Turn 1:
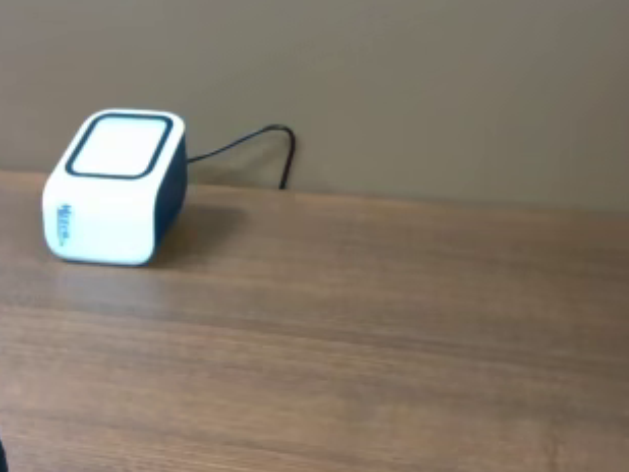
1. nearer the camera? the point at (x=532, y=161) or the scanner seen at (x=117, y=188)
The scanner seen at (x=117, y=188)
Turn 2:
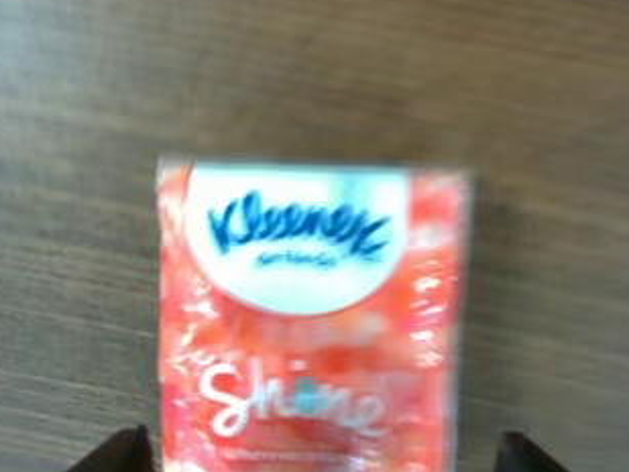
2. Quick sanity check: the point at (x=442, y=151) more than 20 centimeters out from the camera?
Nope
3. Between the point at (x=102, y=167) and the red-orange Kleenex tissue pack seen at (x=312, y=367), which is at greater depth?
The point at (x=102, y=167)
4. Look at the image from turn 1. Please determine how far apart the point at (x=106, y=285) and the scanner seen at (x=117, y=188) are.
About 7.2 centimeters
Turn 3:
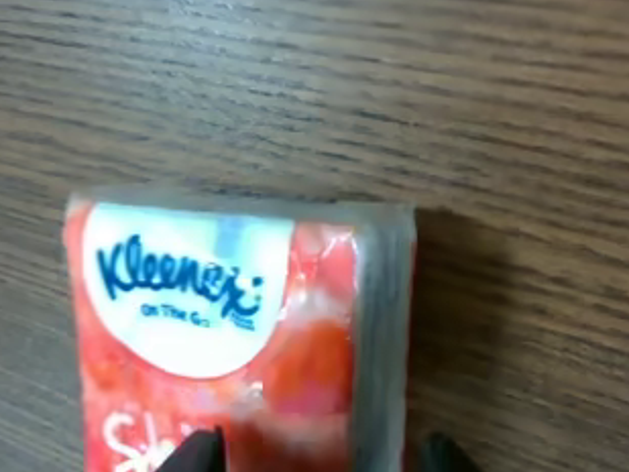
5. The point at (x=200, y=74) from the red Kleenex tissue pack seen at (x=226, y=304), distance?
About 5.2 centimeters
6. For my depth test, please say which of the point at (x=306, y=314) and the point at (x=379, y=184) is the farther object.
The point at (x=379, y=184)
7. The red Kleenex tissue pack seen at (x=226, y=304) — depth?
About 9.3 centimeters
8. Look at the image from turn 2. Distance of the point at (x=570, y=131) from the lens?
About 13.3 centimeters
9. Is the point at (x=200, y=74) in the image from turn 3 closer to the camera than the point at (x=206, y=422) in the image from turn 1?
Yep
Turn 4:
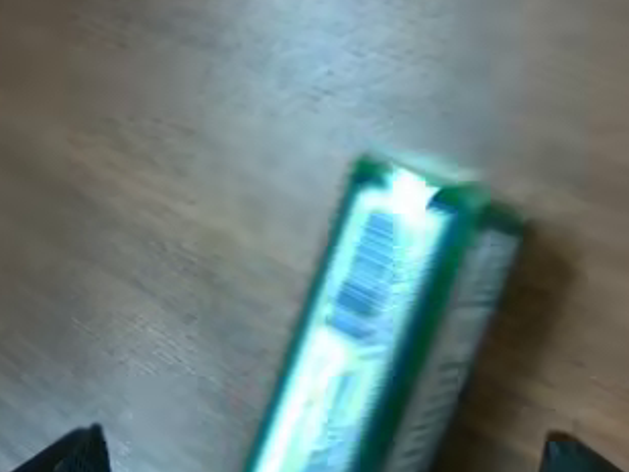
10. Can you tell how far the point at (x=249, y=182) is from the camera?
About 16.9 centimeters
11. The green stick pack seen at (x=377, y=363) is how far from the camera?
About 11.2 centimeters
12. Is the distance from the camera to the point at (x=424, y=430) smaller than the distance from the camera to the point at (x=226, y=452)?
Yep
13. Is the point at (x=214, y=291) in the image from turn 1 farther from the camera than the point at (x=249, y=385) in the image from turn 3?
Yep
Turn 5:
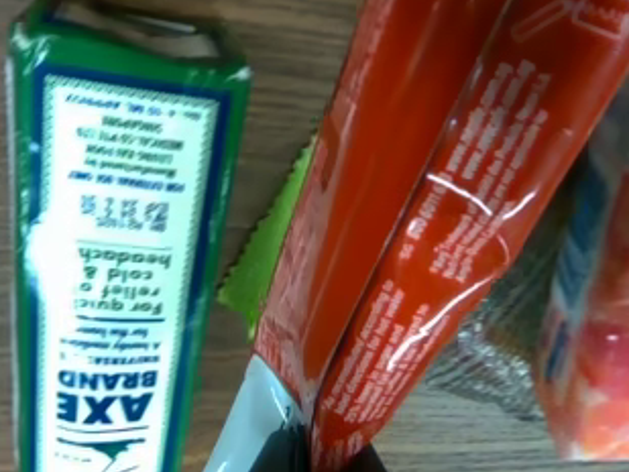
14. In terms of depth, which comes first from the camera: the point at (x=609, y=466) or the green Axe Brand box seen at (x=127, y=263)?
The green Axe Brand box seen at (x=127, y=263)
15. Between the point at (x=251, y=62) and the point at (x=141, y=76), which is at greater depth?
The point at (x=251, y=62)
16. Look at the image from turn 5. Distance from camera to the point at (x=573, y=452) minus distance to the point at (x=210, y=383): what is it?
About -3.8 centimeters
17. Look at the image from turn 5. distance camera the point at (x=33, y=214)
About 9.6 centimeters
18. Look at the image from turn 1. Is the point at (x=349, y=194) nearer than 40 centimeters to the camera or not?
Nope
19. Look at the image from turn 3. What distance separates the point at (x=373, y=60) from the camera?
About 11.0 centimeters
